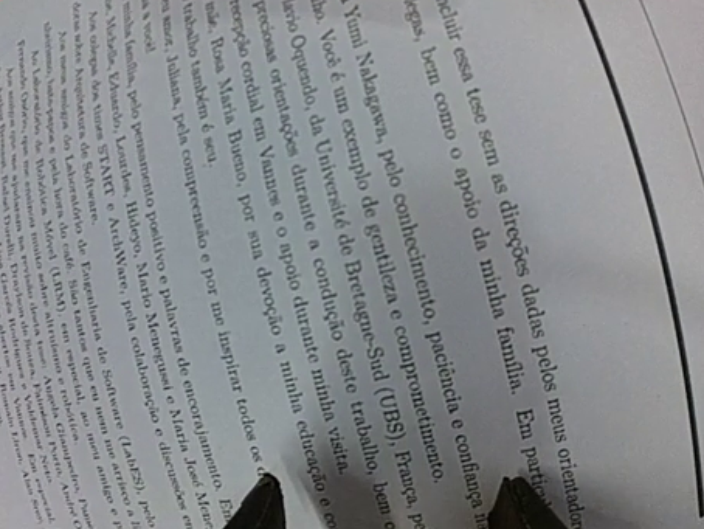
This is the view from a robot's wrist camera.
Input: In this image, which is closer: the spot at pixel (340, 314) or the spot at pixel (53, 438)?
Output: spot at pixel (340, 314)
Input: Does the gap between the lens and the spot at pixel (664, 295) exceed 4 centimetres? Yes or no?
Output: yes
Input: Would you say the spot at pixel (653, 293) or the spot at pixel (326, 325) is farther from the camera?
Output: spot at pixel (326, 325)
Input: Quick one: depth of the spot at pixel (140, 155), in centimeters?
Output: 11.9
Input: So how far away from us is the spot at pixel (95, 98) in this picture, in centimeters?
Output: 12.5
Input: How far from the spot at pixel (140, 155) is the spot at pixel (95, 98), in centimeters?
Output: 2.5
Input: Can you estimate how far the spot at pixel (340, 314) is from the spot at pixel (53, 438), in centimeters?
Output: 9.8
